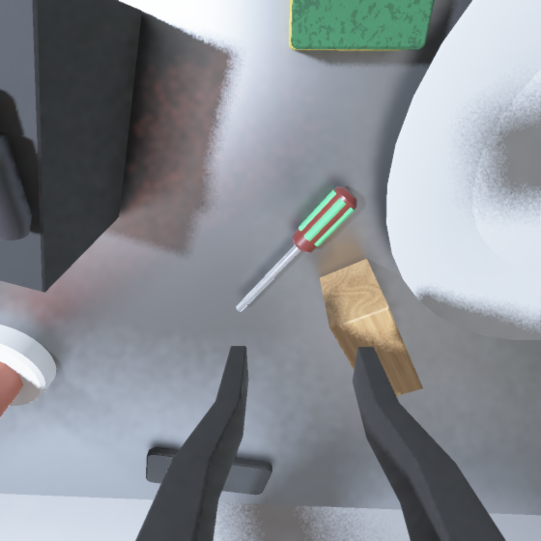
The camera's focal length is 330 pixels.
Question: please estimate depth for the box at (65,125)
(Unit: centimetres)
Answer: 12.5 cm

Question: Is distance camera to the phone at (237,481) smaller than 17 cm? (yes/no)
Answer: no

Question: What depth would a depth sensor at the camera report for point (452,443)? (Unit: centimetres)
Answer: 36.8 cm

Question: Please determine whether point (62,477) is closer to the camera than point (456,1). (yes/no)
Answer: no

Question: Estimate the distance from the camera to the block at (367,323). (Unit: centimetres)
Answer: 19.6 cm

Question: For this image, determine the depth of point (268,448). (Unit: centimetres)
Answer: 37.9 cm

Question: Can you tell how far the screwdriver at (310,234) is from the camera? (Unit: centimetres)
Answer: 20.6 cm

Question: Distance between the screwdriver at (310,234) and the block at (367,323) please
(Unit: centimetres)
Answer: 6.5 cm

